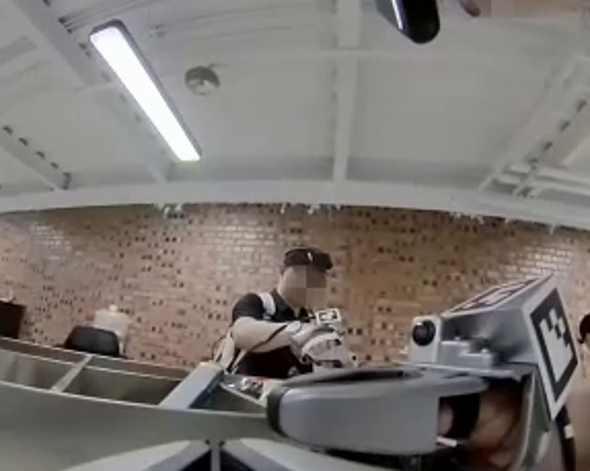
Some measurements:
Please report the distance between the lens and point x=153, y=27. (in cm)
152
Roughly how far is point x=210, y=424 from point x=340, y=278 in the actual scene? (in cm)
248
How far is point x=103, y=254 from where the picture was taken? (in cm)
247
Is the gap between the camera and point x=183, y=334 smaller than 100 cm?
no
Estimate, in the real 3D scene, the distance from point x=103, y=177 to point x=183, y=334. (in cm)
179
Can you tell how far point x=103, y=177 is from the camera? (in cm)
271
